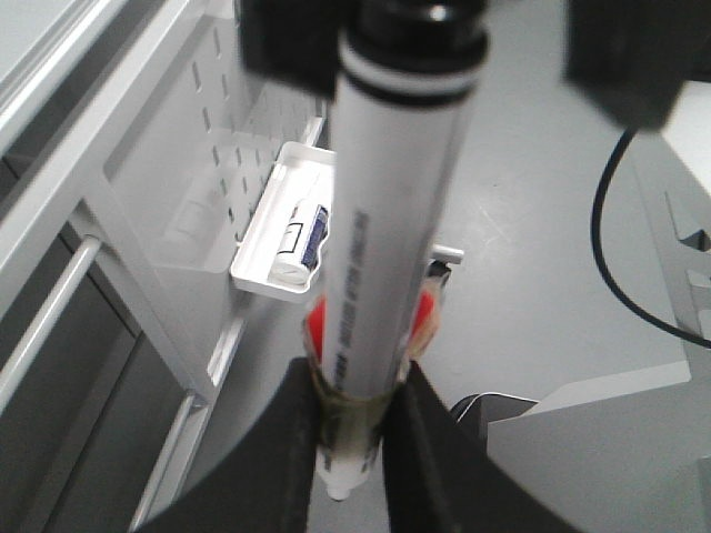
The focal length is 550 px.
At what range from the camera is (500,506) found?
0.221 ft

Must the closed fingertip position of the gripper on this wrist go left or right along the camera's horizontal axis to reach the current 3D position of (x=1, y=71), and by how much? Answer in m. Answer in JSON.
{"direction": "left", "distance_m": 0.139}

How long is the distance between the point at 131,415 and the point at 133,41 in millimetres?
783

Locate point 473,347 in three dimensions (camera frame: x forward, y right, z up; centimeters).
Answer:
(107.9, 23.1, -20.2)

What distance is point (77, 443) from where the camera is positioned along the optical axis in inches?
32.64

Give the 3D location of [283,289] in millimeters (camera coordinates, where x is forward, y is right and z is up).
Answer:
(575, -76, -47)

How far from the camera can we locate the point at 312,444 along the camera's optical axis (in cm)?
9.1

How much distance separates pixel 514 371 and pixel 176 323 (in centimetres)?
77.8

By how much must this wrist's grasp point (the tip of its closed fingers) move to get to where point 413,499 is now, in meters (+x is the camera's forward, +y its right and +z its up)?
(-0.037, 0.009, -0.004)

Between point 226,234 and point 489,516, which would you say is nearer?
point 489,516

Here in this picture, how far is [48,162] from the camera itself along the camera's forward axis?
0.263 m

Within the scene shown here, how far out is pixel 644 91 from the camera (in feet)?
0.196

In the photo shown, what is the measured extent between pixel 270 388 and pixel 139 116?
0.768 m

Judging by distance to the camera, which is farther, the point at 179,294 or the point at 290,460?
the point at 179,294

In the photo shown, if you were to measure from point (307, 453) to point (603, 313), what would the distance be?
116.5cm

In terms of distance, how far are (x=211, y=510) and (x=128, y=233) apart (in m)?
0.293

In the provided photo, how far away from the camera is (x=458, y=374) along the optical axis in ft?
3.430

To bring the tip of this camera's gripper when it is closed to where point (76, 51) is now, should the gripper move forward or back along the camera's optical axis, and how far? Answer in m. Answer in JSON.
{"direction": "forward", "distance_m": 0.134}

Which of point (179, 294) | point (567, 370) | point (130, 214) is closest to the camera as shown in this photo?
point (130, 214)

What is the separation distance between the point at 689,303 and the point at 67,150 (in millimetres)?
438

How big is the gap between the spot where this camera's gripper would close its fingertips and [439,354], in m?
0.983

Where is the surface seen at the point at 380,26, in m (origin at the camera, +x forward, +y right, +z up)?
(0.051, 0.002, 0.020)

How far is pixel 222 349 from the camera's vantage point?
0.604 metres

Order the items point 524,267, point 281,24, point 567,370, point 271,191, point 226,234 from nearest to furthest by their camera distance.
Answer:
point 281,24, point 226,234, point 271,191, point 567,370, point 524,267

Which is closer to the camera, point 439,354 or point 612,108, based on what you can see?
point 612,108

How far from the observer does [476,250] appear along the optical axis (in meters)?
1.213

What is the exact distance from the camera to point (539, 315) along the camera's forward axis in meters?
1.122
